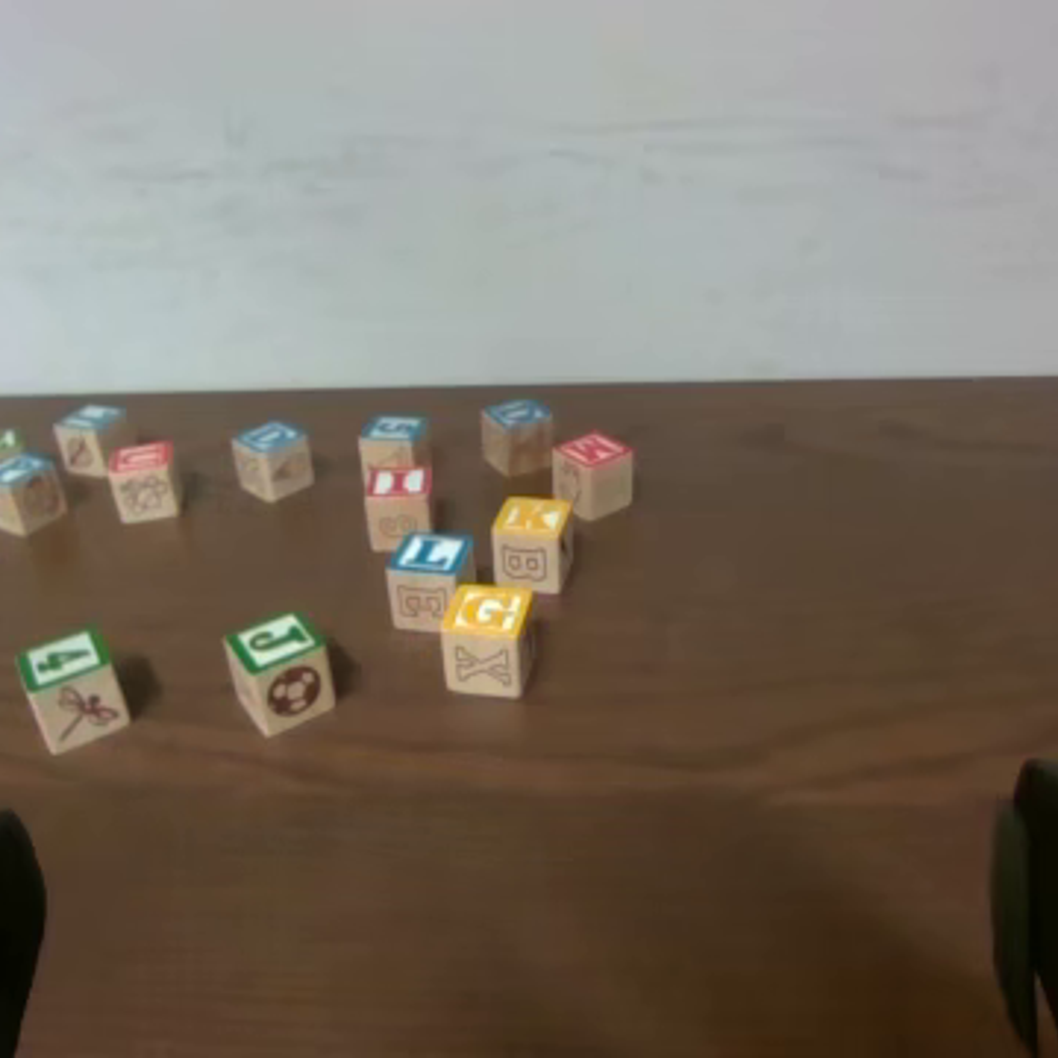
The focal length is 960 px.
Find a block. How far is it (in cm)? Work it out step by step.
Location: (277, 662)
Endpoints: (264, 624), (303, 722)
Apparent size = sqrt((303 - 264)^2 + (722 - 624)^2) = 105 px
True size: about 3.9 cm
Distance from the camera = focal length * true size / apparent size = 960 * 3.9 / 105 = 35.7 cm
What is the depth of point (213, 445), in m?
0.567
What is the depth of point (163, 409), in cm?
61.4
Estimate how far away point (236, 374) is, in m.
0.632
